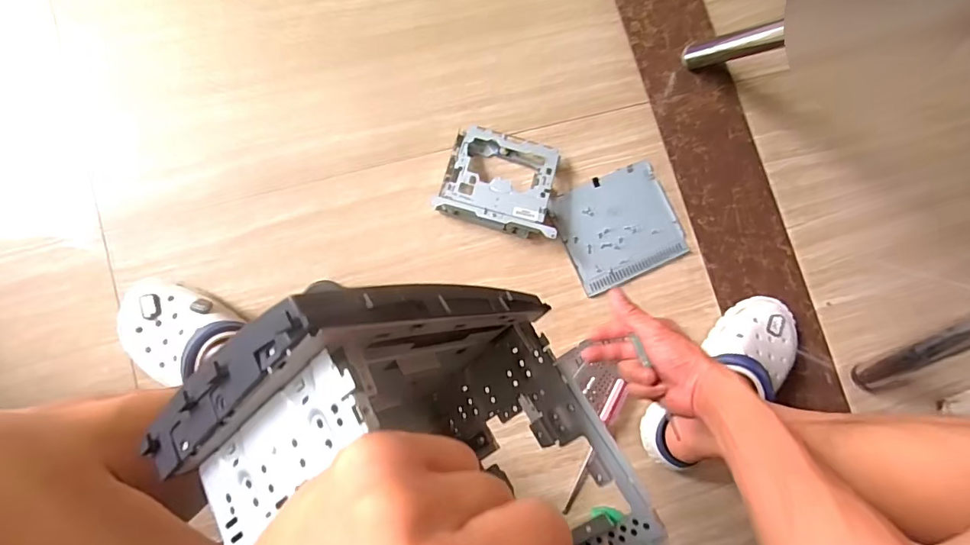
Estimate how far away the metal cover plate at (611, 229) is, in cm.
70.3
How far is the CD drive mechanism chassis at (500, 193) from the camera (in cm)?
66.6
